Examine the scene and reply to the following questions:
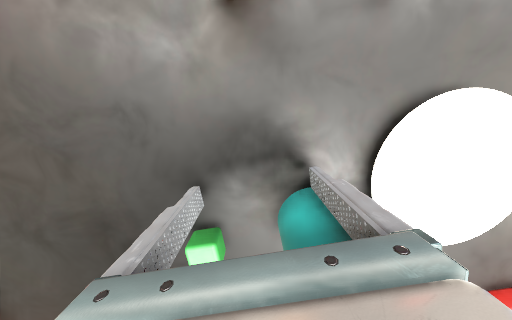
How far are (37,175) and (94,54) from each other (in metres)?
0.156

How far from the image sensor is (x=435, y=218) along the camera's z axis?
0.227 meters

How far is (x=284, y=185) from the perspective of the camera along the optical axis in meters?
0.221

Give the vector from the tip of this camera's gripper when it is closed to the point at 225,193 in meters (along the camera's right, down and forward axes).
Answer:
(-0.036, 0.010, 0.016)

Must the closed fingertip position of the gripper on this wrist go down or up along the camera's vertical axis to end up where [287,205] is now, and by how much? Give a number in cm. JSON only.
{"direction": "down", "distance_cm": 2.2}

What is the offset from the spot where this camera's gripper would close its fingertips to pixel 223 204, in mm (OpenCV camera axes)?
(-39, 24, 20)

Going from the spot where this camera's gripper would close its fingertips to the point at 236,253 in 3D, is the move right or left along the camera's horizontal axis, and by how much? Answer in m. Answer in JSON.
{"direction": "left", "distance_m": 0.025}

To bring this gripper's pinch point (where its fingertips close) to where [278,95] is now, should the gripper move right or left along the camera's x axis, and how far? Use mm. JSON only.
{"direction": "right", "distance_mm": 24}

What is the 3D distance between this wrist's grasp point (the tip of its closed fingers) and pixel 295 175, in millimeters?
50

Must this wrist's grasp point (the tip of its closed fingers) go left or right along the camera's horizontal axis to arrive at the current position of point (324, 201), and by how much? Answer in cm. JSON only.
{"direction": "right", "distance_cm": 6.1}

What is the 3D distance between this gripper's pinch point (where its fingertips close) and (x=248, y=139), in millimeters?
53

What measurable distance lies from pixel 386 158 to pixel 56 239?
0.407m

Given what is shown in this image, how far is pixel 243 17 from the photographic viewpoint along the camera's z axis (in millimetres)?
180

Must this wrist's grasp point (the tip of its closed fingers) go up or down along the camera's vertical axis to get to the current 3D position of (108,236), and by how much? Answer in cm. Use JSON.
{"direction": "down", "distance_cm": 6.7}

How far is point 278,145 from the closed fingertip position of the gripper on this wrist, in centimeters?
5.3

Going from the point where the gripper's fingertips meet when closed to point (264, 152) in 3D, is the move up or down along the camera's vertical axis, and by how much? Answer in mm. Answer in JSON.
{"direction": "up", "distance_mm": 38}

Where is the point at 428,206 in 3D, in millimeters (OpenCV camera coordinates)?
(208, 56, 224)

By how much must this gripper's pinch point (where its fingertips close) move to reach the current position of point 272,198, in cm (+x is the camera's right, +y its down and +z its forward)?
(2.0, 1.7, 1.9)

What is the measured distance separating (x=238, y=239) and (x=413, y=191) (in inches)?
8.60

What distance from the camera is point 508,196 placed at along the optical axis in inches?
8.35
